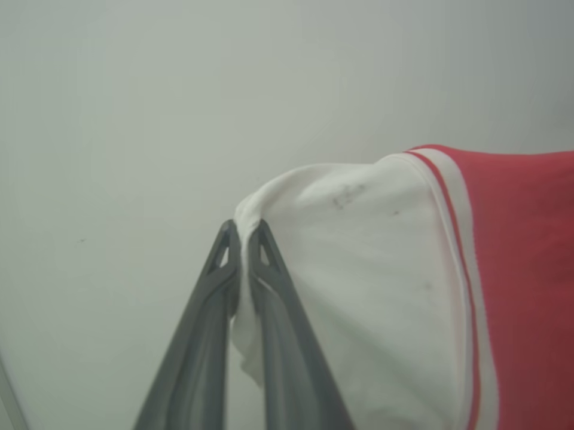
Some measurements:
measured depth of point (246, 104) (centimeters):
66
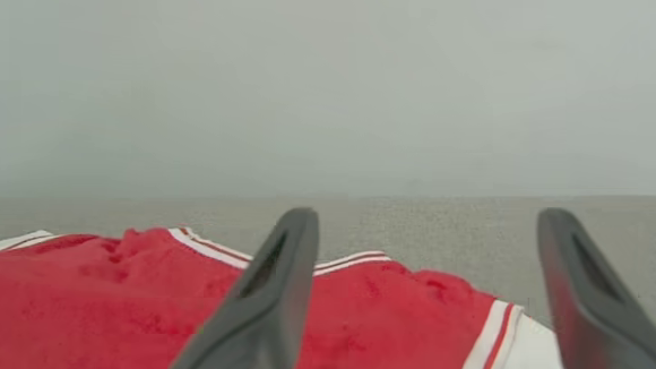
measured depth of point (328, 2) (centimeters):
55
